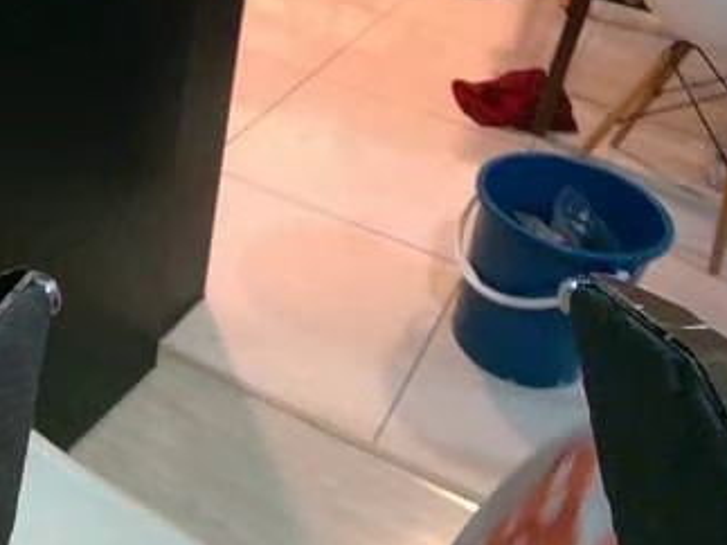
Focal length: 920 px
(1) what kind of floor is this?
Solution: pale tiled floor
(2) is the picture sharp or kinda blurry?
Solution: kinda blurry
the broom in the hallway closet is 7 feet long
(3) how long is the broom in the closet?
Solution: 7 feet
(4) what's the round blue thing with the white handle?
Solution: a bucket
(5) Depth reading at the blue plastic bucket at 566,260?
Solution: 1.27 m, roughly.
